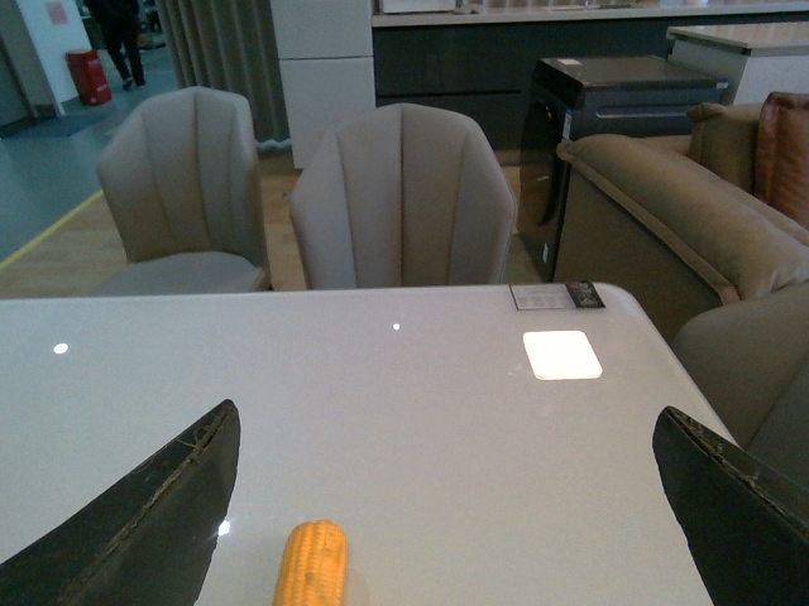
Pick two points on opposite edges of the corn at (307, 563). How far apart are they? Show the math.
Real span ≈ 5.1 cm
Endpoints: (281, 563), (348, 563)
Span in the image = 348 - 281 = 67 px
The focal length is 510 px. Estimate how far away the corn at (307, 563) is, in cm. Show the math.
Depth = focal length * real span / span in the image = 510 * 5.1 / 67 = 38.8 cm
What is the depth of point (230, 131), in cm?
122.7
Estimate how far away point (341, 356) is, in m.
0.69
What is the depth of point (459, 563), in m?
0.43
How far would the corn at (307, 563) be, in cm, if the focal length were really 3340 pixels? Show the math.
Depth = focal length * real span / span in the image = 3340 * 5.1 / 67 = 254.2 cm
